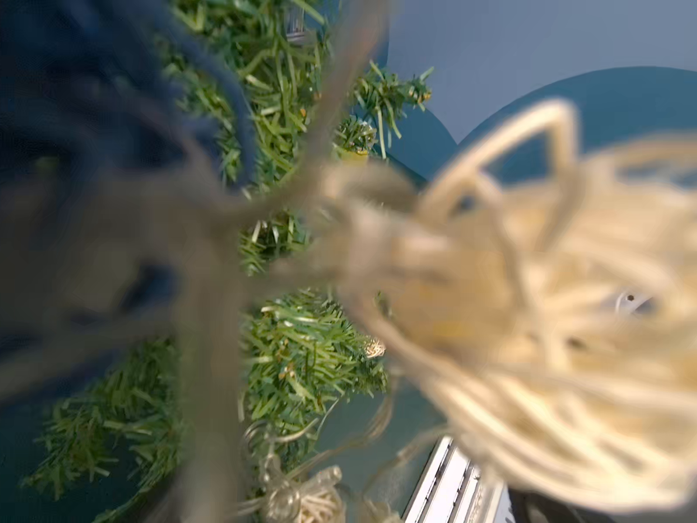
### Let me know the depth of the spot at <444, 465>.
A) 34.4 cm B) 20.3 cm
A

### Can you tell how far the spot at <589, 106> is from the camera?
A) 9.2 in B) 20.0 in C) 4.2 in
B

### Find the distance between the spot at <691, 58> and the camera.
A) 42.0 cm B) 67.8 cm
A

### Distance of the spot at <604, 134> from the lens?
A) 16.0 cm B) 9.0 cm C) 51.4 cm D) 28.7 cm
C

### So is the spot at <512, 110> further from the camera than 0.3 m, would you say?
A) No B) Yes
B

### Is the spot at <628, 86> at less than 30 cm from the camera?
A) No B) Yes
A

